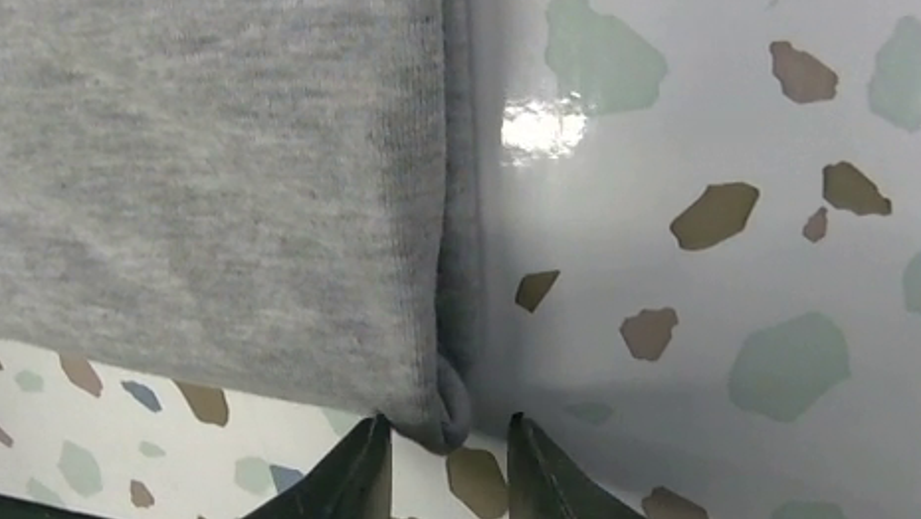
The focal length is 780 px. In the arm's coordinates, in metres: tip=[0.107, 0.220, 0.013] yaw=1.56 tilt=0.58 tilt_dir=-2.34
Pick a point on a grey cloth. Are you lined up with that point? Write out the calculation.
Grey cloth: pixel (137, 105)
Going straight down, the gripper lands at: (449, 436)
Gap right in the picture: about -0.055 m
Gap up in the picture: about 0.059 m
Picture right, in the arm's axes = (cos(yaw), sin(yaw)) = (cos(1.56), sin(1.56)) = (0.011, 1.000)
Picture up, in the arm's axes = (-sin(yaw), cos(yaw)) = (-1.000, 0.011)
Move = gap right * picture right + gap up * picture up = -0.055 * (0.011, 1.000) + 0.059 * (-1.000, 0.011) = (-0.060, -0.054) m
Goal = tip + move = (0.107, 0.220) + (-0.060, -0.054) = (0.047, 0.166) m
Distance to move = sqrt((-0.060)^2 + (-0.054)^2) = 0.081 m
Lined up (within 0.02 m)? 0.081 >= 0.02, so no
